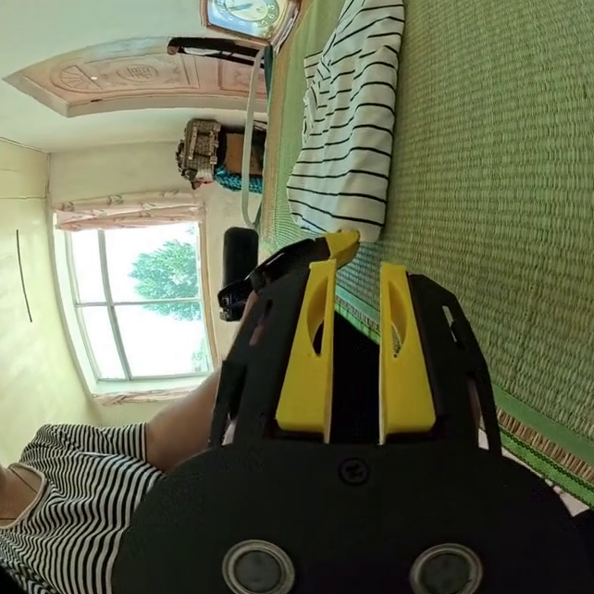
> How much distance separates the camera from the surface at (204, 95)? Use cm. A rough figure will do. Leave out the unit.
166
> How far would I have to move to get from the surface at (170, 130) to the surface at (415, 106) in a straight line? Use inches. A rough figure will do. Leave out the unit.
114
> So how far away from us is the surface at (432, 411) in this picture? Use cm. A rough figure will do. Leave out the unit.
6
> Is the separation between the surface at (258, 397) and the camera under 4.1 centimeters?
no
